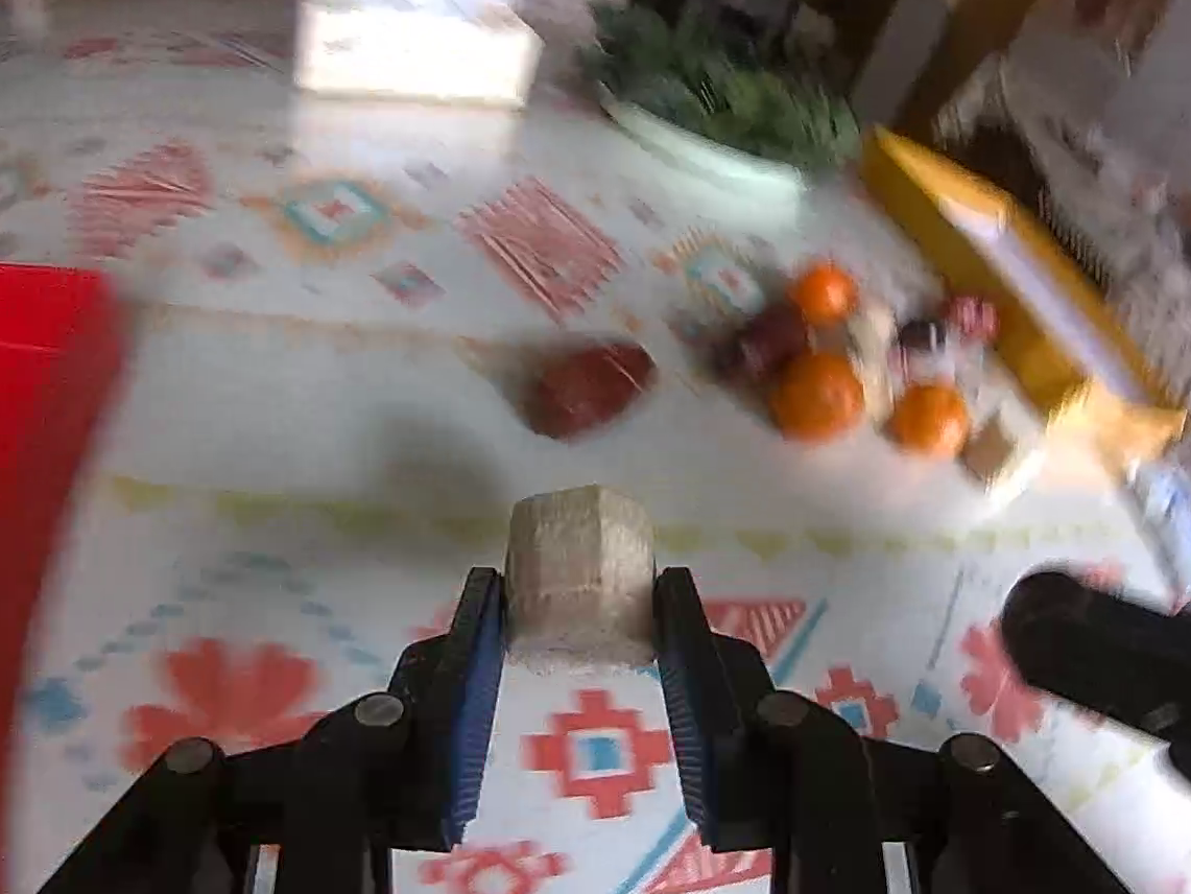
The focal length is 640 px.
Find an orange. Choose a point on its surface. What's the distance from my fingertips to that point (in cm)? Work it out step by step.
Where the fingertips would meet: pixel (580, 588), depth ≈ 13.1 cm
Orange: pixel (819, 392), depth ≈ 20.9 cm
Ahead = object depth - fingertip depth = 20.9 - 13.1 = 7.8 cm
Right of the fingertips ≈ 8.2 cm
Down from the fingertips ≈ -4.4 cm
Distance = sqrt(ahead^2 + right^2 + down^2) = sqrt(7.8^2 + 8.2^2 + (-4.4)^2) = 12.1 cm
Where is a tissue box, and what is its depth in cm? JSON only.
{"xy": [361, 48], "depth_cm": 29.0}
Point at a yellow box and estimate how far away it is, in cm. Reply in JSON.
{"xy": [1080, 382], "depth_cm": 29.3}
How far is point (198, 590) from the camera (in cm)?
12.9
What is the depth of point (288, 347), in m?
0.186
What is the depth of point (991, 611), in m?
0.203
